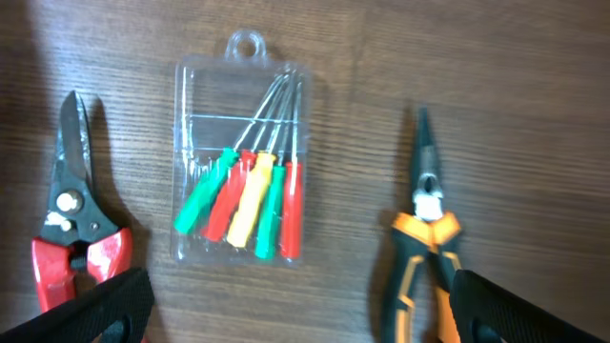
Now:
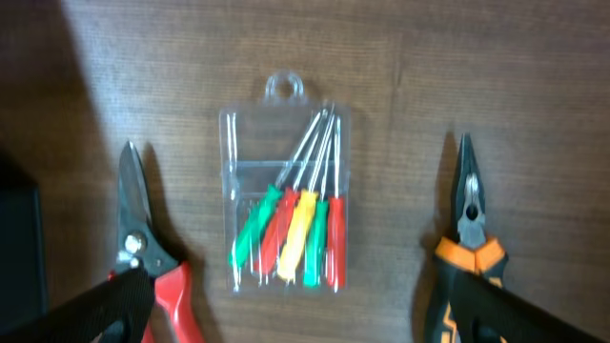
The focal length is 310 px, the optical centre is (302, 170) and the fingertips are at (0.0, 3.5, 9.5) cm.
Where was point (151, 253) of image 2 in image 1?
[86, 216]
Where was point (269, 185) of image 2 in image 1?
[224, 146]
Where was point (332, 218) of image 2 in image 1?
[289, 184]
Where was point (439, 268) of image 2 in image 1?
[397, 240]
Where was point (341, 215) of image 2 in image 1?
[299, 181]
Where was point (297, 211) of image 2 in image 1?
[252, 175]
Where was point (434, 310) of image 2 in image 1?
[391, 287]
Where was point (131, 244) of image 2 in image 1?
[64, 202]
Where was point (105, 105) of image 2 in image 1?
[53, 54]
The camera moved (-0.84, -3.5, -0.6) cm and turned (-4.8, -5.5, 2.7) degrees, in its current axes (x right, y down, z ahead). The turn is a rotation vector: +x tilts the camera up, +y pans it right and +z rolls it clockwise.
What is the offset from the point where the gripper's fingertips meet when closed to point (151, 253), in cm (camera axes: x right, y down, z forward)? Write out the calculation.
Same point in image 1: (86, 216)
Lens distortion: small
Corrected for the turn = (86, 216) rotated by (4.8, 5.5, -2.7) degrees = (131, 197)
Shift in y = 197 - 253 = -56 px
Pixels from centre = 197 - 170 = 27 px
Depth = (focal length · move down - pixels from centre · move ahead) / shift = (310 · (-3.5) - 27 · (-0.6)) / (-56) = (-1085 - (-16.2)) / (-56) = -1068.8 / (-56) = 19.1 cm
Right of the camera = (x - centre x) · depth / focal length = (151 - 302) · 19.1 / 310 = -9.3 cm
Down from the camera = (y - centre y) · depth / focal length = (253 - 170) · 19.1 / 310 = 5.1 cm
Offset = (right, down, depth) - fingertips = (-9.3, 5.1, 19.1) - (0.0, 3.5, 9.5) = (-9.3, 1.6, 9.6) cm
Would closing now pinch that exact spot? no
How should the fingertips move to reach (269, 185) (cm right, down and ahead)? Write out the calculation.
Same point in image 1: (224, 146)
Lens distortion: small
Corrected for the turn = (224, 146) rotated by (4.8, 5.5, -2.7) degrees = (253, 123)
Shift in y = 123 - 185 = -62 px
Pixels from centre = 123 - 170 = -47 px
Depth = (focal length · move down - pixels from centre · move ahead) / shift = (310 · (-3.5) - (-47) · (-0.6)) / (-62) = (-1085 - 28.2) / (-62) = -1113.2 / (-62) = 18.0 cm
Right of the camera = (x - centre x) · depth / focal length = (269 - 302) · 18.0 / 310 = -1.9 cm
Down from the camera = (y - centre y) · depth / focal length = (185 - 170) · 18.0 / 310 = 0.9 cm
Offset = (right, down, depth) - fingertips = (-1.9, 0.9, 18.0) - (0.0, 3.5, 9.5) = (-1.9, -2.6, 8.5) cm
Would closing now pinch that exact spot? no
